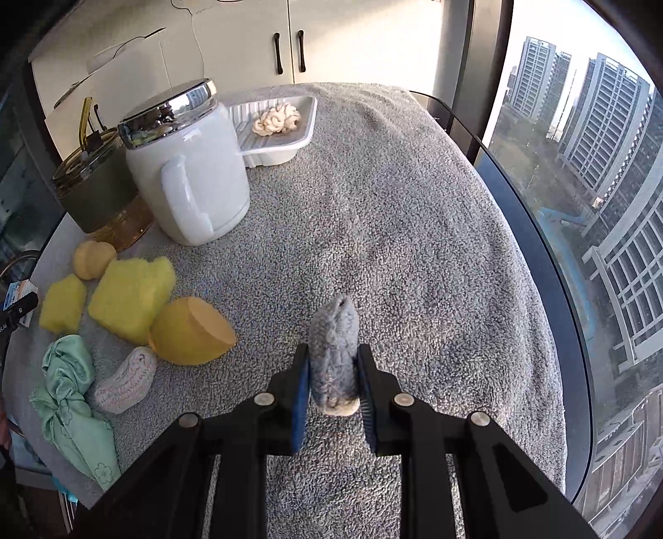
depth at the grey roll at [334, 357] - 4.0 inches
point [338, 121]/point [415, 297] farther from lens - point [338, 121]
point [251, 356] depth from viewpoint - 5.5 inches
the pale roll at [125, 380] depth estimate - 4.2 inches
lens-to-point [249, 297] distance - 6.3 inches
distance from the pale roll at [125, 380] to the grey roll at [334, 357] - 5.0 inches
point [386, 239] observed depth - 7.2 inches
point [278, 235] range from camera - 7.4 inches
